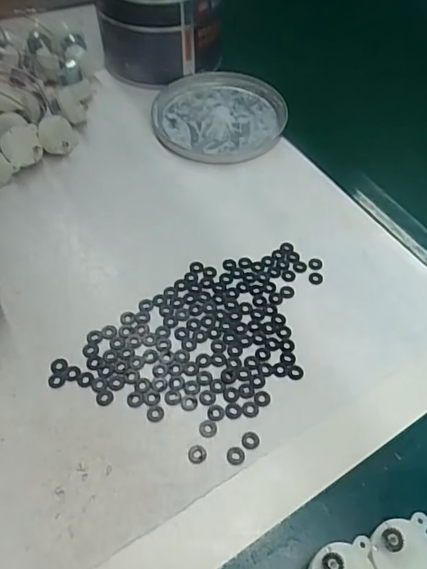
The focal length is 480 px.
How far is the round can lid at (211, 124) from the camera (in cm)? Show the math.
Endpoints: (151, 118), (287, 118)
Physical size ≈ 13.6 cm
Size in the image = 287 - 151 = 136 px
Distance from the camera = focal length · physical size / size in the image = 480 · 13.6 / 136 = 48.0 cm
